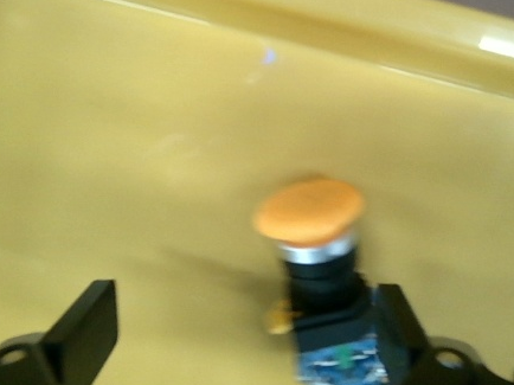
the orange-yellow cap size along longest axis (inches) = 1.6
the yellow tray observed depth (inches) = 7.0
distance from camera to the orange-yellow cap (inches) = 6.5
